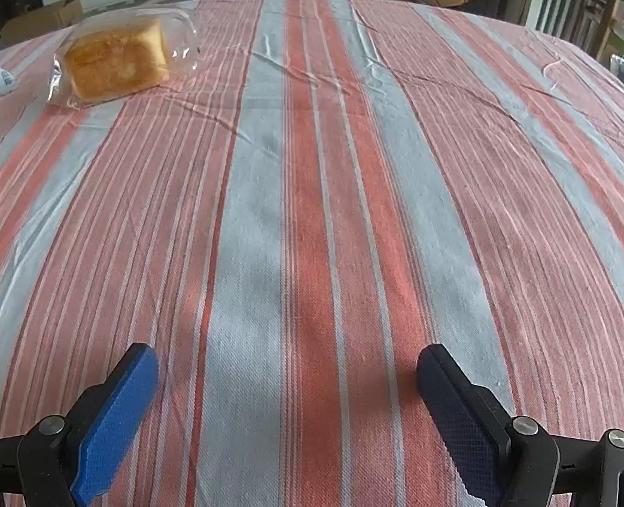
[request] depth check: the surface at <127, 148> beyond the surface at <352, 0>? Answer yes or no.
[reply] No
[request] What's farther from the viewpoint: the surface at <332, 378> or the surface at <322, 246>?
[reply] The surface at <322, 246>
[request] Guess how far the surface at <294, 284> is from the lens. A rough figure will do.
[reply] About 0.13 m
